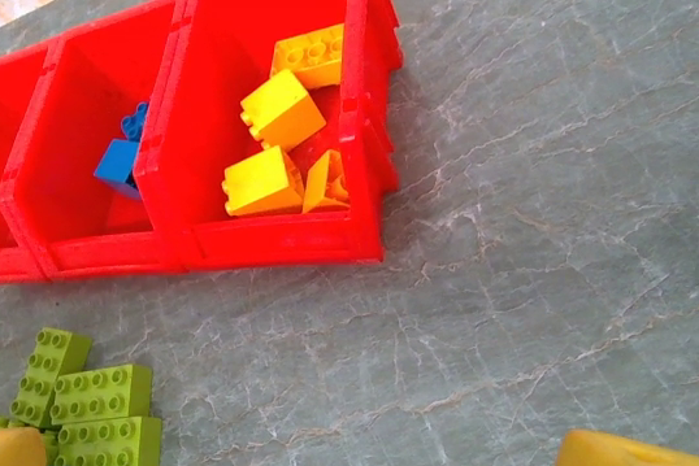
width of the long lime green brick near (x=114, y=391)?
That'd be about 30 mm.
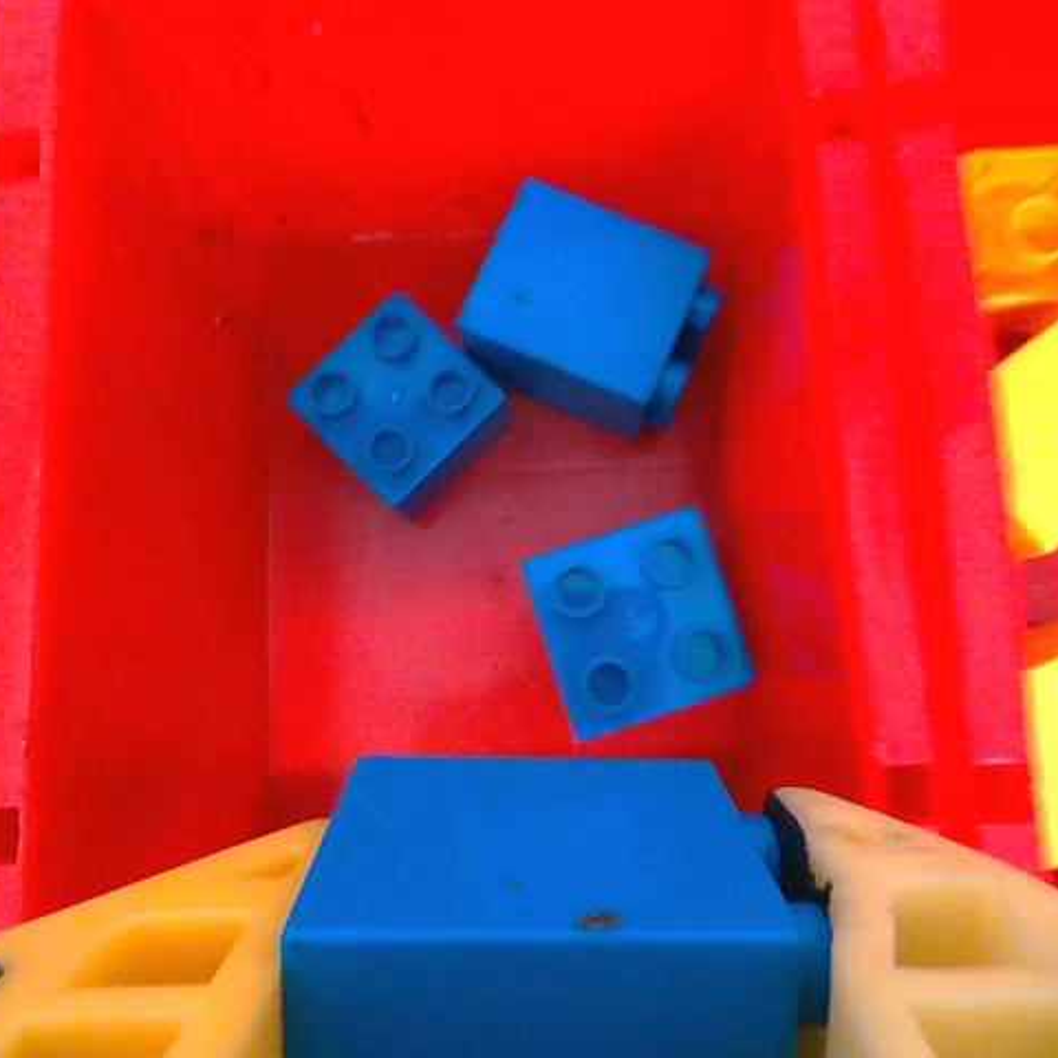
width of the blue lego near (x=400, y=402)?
That'd be about 33 mm.
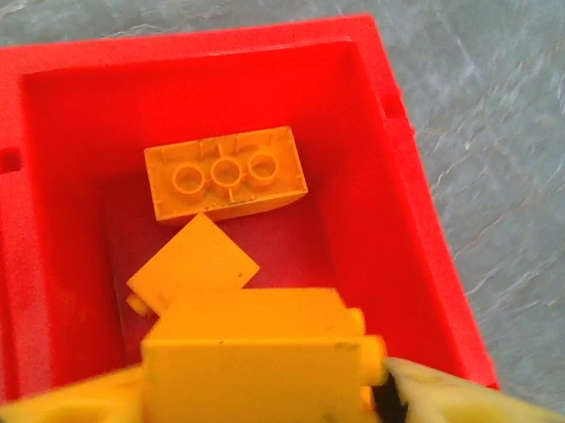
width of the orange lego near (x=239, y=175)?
That'd be about 34 mm.
